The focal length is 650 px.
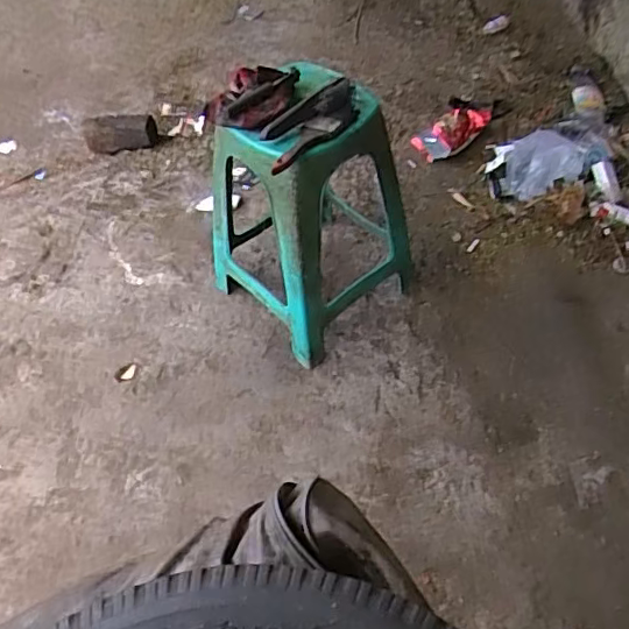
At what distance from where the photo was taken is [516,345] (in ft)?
4.376

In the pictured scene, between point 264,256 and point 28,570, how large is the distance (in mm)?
811

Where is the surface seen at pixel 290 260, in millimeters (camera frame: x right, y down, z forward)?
(-43, -97, 1164)

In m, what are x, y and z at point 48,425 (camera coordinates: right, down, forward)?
(-0.528, 0.221, 1.287)

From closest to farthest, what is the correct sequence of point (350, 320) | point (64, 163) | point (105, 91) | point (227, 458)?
point (227, 458) < point (350, 320) < point (64, 163) < point (105, 91)

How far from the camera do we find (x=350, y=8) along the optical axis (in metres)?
2.122

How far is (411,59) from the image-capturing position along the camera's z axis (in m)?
2.011

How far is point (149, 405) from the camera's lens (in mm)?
1297

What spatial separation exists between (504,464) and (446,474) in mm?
110

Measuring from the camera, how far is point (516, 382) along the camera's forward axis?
1.281 meters

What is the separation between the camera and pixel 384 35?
6.806 feet

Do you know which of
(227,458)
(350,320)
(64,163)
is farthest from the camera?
(64,163)

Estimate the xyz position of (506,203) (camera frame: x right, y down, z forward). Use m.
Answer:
(0.454, -0.264, 1.538)

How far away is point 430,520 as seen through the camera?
3.740ft

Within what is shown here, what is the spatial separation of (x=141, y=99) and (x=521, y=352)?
1.409 meters

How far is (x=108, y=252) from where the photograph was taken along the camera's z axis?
1559 mm

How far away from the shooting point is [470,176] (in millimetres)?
1605

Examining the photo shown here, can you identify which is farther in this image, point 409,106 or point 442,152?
point 409,106

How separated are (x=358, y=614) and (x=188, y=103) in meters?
1.775

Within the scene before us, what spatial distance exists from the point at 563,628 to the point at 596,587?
0.091 meters

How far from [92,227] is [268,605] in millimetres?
1371

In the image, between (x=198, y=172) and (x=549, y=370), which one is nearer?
(x=549, y=370)

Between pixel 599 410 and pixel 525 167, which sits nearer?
pixel 599 410
